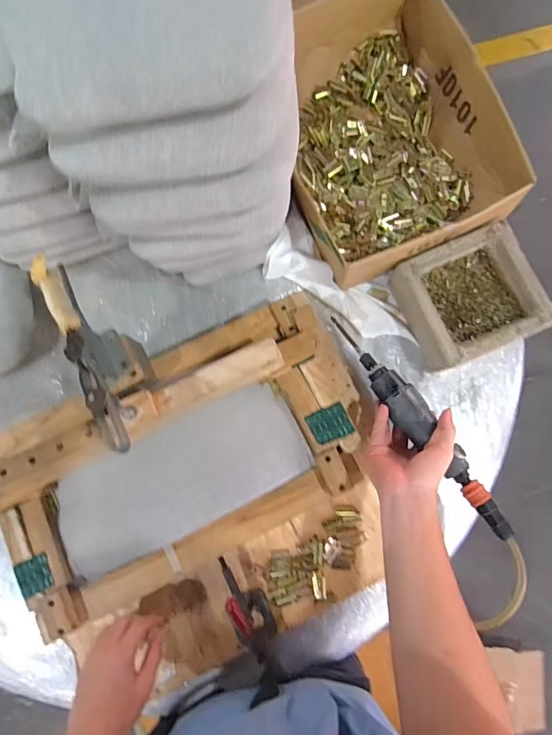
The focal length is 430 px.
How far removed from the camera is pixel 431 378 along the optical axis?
662 mm

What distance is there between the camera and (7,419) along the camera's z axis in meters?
0.694

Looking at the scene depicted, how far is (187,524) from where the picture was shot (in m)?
0.572

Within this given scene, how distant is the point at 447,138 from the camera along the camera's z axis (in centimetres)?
68.5

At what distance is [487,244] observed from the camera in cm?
63.9

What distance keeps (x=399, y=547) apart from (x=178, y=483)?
11.50 inches

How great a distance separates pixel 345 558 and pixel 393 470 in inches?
7.23

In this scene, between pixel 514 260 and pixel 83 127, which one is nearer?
pixel 83 127

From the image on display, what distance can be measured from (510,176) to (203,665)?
0.814m

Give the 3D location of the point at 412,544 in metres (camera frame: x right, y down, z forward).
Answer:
(0.145, 0.189, 0.455)

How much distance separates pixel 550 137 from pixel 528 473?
1.358 m

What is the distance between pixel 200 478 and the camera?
58.1 cm

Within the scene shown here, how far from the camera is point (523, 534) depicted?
150.9 centimetres

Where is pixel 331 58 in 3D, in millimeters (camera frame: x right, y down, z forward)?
(90, -505, 696)

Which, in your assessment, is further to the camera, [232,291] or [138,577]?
[232,291]

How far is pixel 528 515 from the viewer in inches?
58.25

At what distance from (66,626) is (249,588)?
24.3 cm

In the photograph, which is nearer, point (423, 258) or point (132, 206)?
point (132, 206)

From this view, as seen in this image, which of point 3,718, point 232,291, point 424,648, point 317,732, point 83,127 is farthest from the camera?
point 3,718

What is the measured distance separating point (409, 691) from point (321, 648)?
254 mm

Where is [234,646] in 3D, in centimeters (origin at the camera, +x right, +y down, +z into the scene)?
(-5.9, 39.3, 60.2)

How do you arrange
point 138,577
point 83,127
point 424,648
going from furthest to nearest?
1. point 138,577
2. point 424,648
3. point 83,127

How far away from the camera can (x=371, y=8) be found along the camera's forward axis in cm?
66.2
